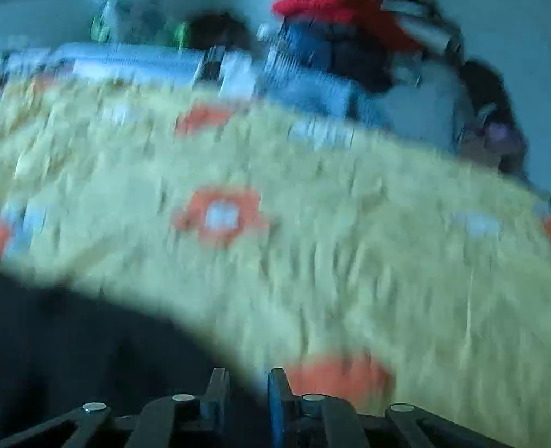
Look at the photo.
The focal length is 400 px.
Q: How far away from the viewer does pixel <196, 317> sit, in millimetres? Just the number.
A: 263
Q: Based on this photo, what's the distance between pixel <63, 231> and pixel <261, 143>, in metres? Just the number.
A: 0.305
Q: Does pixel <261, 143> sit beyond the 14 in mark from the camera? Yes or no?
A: yes
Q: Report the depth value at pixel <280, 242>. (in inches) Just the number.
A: 13.7
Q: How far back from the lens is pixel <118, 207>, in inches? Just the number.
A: 14.9
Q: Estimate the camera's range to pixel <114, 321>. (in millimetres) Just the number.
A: 230
